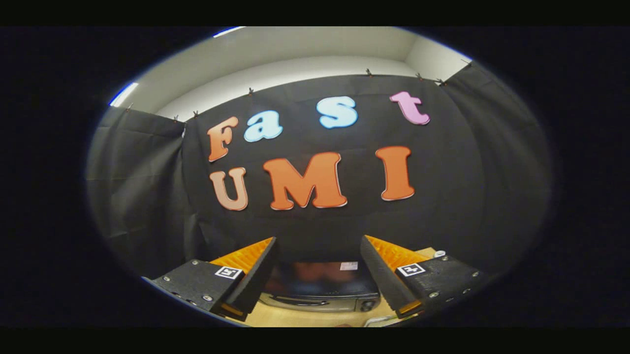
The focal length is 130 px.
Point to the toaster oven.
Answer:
[320,290]

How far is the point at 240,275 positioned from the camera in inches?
2.42

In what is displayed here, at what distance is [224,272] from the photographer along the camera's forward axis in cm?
5.8

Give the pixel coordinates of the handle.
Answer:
[299, 302]

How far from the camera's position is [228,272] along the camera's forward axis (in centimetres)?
6.0
